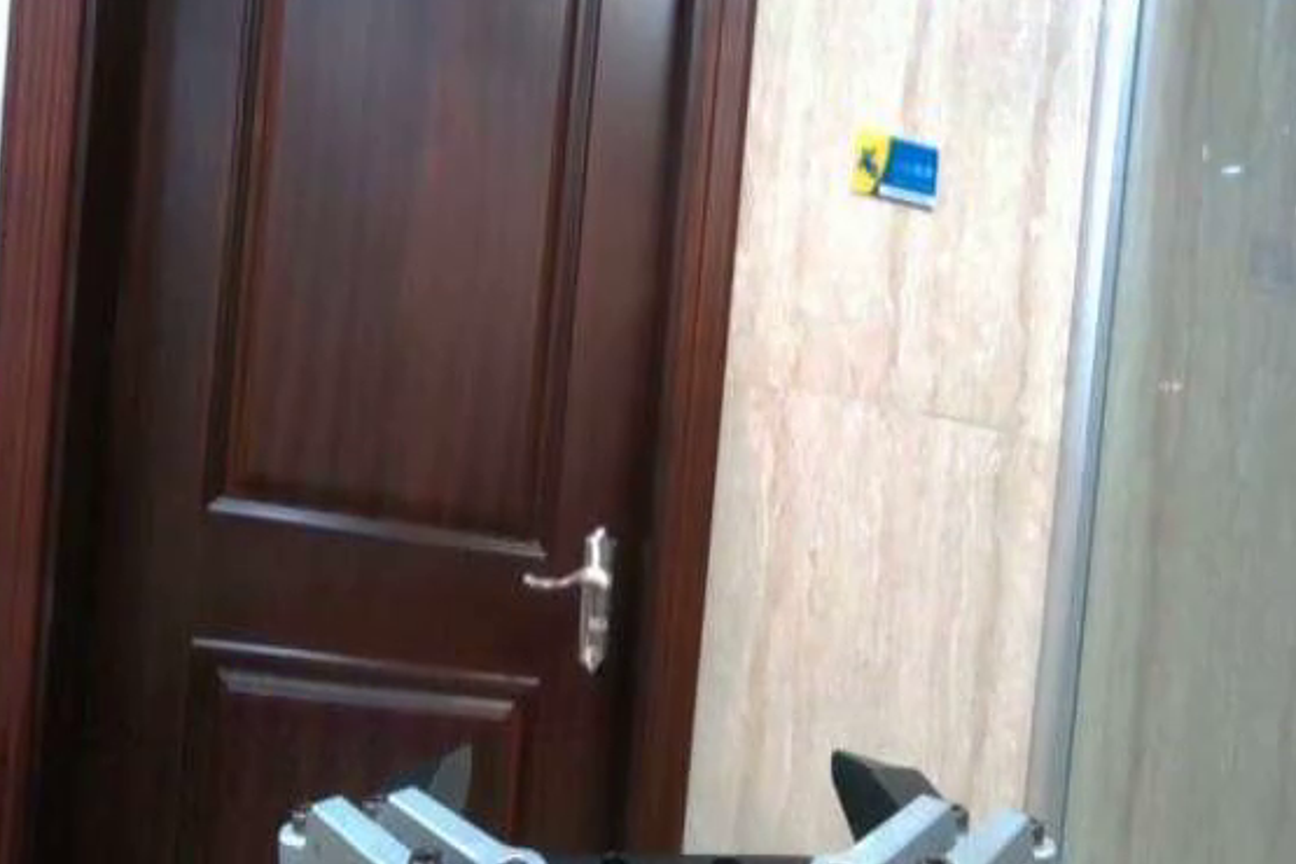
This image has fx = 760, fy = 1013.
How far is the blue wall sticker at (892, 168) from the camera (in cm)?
106.6
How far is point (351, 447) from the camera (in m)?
0.966
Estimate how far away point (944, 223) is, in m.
1.025
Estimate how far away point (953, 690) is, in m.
1.016
